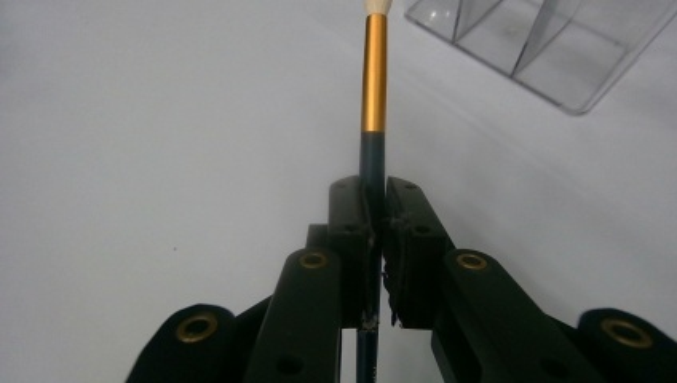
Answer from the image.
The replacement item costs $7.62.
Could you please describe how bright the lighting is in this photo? Rather dim
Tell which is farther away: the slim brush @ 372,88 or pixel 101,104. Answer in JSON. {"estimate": "pixel 101,104"}
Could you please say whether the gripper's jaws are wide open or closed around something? Closed around something
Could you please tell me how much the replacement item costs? The replacement item costs $7.62.
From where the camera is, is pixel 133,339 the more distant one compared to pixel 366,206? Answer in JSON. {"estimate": true}
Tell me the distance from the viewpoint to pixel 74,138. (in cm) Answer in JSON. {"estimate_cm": 23}
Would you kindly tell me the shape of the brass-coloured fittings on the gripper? Round rings
